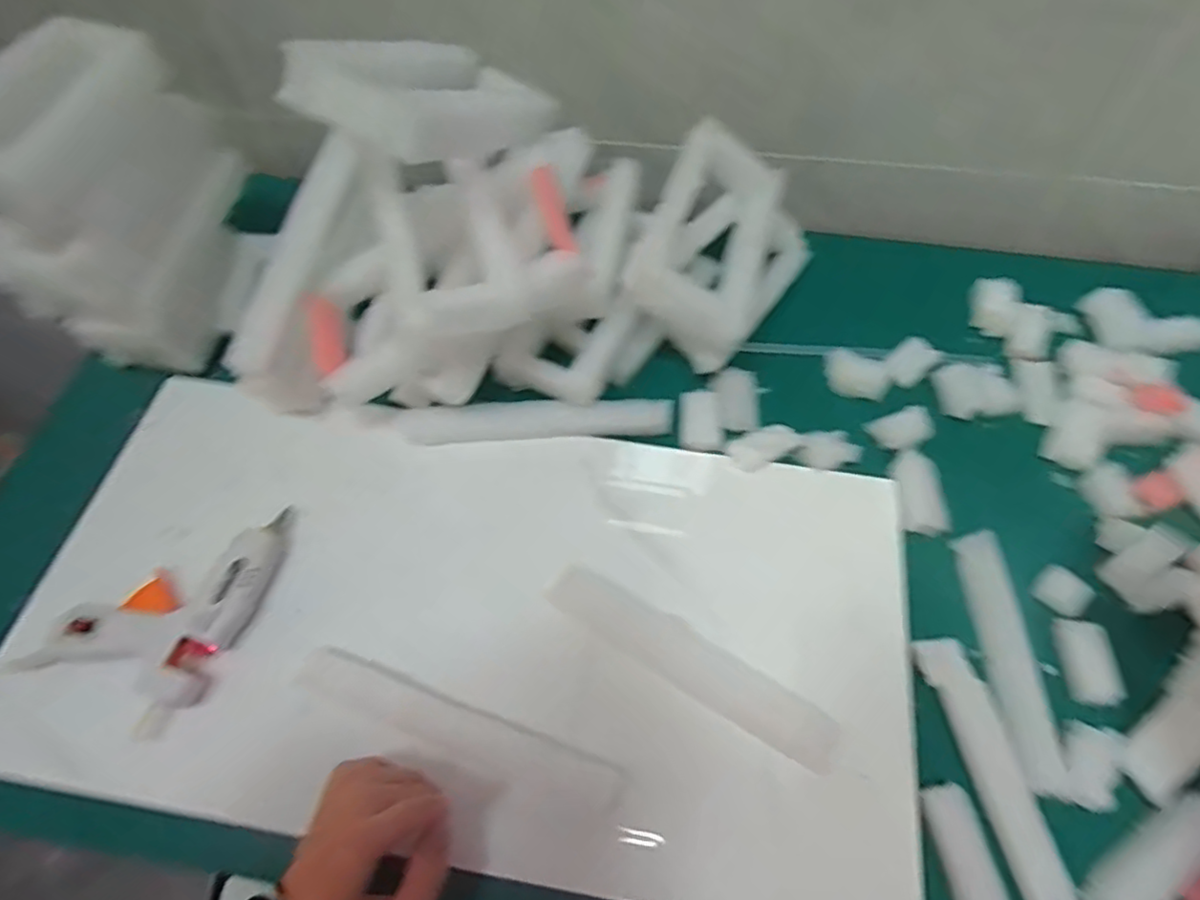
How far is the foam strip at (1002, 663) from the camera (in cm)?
43.1
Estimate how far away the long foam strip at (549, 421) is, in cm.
50.8
